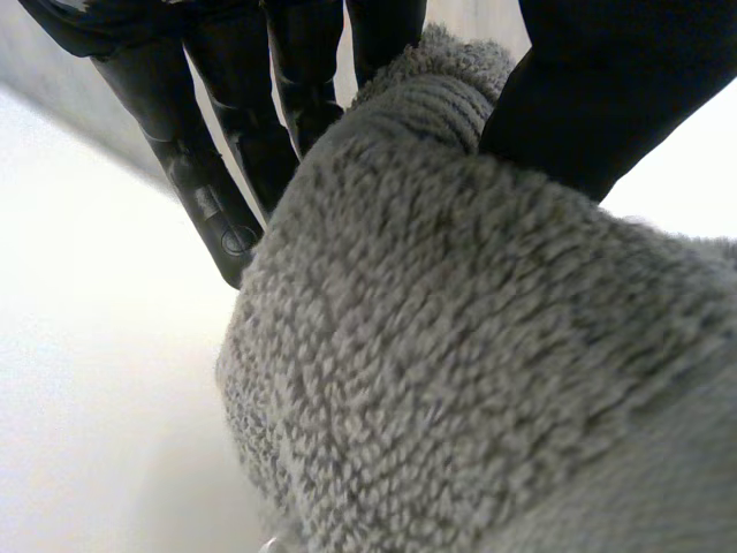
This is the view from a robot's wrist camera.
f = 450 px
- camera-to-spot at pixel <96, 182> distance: 44.1 cm.
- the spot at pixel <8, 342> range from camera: 32.8 cm.
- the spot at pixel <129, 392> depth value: 34.6 cm.
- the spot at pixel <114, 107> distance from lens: 47.0 cm.
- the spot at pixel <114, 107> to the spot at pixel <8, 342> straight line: 26.8 cm.
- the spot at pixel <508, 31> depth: 49.5 cm.
